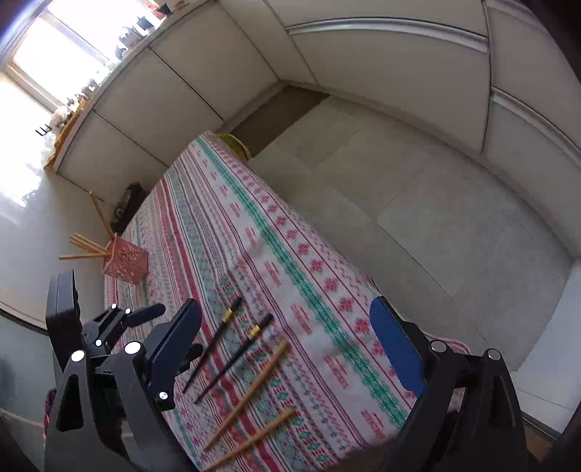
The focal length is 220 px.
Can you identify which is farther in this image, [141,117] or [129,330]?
[141,117]

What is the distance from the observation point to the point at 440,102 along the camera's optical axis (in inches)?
14.97

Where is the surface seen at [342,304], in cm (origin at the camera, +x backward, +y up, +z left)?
(-21.5, -6.5, -5.7)

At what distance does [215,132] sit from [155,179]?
42.8 centimetres

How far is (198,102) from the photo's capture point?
922 mm

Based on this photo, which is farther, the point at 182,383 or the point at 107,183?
the point at 107,183

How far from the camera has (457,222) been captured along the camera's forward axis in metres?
0.44

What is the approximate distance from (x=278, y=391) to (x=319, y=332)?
85 millimetres

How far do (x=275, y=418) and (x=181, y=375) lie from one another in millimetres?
179

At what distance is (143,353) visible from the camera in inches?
2.42

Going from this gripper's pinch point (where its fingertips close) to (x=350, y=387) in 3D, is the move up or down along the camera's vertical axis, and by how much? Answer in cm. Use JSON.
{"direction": "down", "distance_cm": 10.5}

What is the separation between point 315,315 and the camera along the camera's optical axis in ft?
0.74

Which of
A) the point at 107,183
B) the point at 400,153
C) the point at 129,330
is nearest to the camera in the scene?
the point at 129,330

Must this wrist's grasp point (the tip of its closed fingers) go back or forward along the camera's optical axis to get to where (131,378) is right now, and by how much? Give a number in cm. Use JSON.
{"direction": "back", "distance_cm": 8.2}

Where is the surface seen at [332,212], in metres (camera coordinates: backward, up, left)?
(-0.642, 0.081, -0.134)

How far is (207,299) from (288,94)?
117.1 cm

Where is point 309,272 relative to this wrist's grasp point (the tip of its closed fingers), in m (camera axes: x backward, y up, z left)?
(-0.119, 0.001, -0.026)

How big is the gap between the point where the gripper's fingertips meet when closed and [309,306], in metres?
0.11

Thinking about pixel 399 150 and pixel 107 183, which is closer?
pixel 399 150

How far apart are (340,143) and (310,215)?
29.9cm

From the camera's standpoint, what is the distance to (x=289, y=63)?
2.627ft

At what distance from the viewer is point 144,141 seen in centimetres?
90.3

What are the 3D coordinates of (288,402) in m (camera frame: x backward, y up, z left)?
(-0.196, -0.174, -0.003)

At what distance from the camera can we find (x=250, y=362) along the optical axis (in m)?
0.24

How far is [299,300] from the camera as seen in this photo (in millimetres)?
241

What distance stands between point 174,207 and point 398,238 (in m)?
0.56

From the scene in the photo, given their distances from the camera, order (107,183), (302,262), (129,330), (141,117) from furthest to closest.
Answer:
(107,183) → (141,117) → (129,330) → (302,262)
